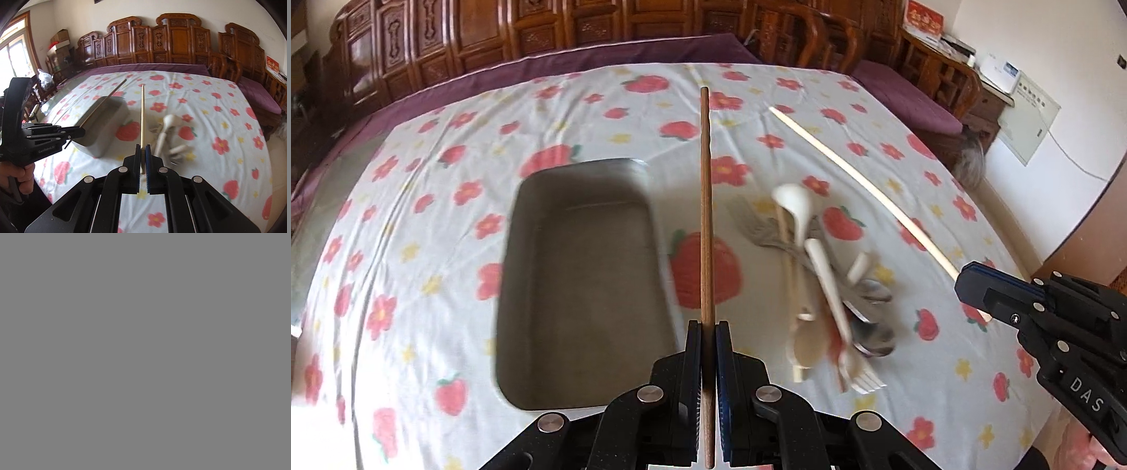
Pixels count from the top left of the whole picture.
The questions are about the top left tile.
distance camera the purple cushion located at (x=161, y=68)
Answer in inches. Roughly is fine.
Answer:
39 in
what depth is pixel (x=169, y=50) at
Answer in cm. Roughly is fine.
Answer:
105 cm
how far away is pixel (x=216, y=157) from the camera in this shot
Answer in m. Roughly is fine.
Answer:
0.22 m
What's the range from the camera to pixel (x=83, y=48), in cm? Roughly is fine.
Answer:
138 cm
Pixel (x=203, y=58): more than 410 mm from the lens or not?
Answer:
yes
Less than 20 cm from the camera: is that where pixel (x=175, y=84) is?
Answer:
no
